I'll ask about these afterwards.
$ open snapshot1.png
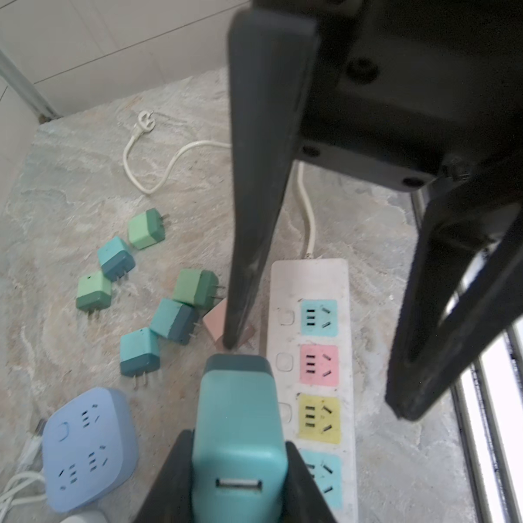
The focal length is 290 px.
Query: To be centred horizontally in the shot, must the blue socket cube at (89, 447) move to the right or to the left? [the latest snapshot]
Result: right
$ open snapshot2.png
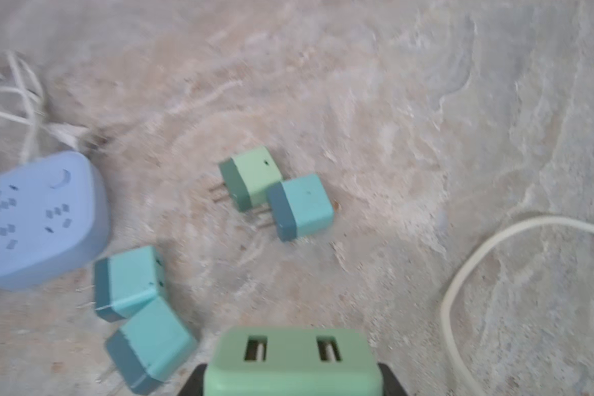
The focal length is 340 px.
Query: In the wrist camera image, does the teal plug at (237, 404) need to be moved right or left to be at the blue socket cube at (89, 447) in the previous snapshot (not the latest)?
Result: left
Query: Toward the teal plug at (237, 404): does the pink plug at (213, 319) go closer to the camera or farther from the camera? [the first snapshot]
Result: closer
